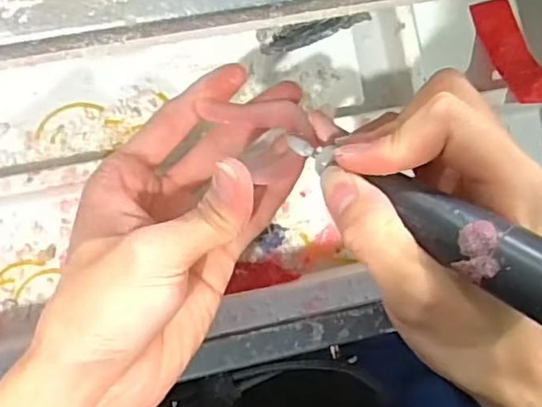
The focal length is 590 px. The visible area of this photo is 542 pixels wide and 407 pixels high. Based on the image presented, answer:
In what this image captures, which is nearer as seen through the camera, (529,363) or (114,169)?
(529,363)

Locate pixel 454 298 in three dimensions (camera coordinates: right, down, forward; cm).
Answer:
(6.4, 3.3, 20.3)

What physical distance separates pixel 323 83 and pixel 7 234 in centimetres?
20.4

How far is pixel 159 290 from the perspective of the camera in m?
0.214

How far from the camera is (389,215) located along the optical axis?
199mm

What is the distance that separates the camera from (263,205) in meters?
0.247

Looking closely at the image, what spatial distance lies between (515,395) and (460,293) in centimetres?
5.4

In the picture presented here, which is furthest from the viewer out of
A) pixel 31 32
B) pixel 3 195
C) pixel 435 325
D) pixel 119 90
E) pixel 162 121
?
pixel 119 90

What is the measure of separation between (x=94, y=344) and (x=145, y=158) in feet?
0.282

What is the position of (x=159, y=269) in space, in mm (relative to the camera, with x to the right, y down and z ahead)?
(-40, 24, 214)

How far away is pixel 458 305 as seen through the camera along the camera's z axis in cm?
20.3

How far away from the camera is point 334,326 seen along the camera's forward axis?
0.269 meters

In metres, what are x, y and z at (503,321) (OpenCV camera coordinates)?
(0.084, 0.043, 0.207)

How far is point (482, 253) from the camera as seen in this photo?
0.608 feet

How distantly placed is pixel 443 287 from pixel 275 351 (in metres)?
0.095

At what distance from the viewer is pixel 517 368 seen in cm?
21.9

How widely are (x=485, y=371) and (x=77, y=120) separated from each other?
10.19 inches

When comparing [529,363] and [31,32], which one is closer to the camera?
[31,32]

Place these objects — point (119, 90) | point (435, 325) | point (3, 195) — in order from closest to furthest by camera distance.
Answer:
point (435, 325), point (3, 195), point (119, 90)

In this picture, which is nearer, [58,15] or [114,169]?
[58,15]

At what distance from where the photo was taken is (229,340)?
0.870ft

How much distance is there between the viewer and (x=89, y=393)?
22.1 cm
